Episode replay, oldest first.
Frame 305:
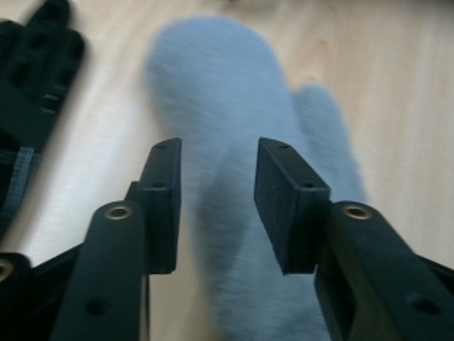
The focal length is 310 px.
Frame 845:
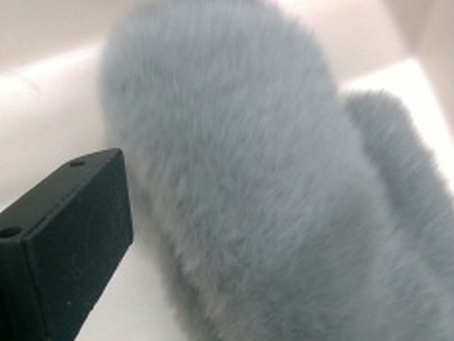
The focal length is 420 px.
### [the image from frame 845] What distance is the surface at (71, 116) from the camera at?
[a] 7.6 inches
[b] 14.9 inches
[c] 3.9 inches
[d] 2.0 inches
a

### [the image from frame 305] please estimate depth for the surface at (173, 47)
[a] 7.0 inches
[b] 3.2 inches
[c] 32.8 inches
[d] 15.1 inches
a

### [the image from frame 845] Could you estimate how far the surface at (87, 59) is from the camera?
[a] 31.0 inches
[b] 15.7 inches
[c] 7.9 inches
c

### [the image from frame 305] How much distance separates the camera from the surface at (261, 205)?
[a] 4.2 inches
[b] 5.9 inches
a

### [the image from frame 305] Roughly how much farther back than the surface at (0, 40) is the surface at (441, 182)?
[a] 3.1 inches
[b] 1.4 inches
b

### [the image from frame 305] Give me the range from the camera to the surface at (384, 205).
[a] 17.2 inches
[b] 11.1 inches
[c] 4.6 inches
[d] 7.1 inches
d

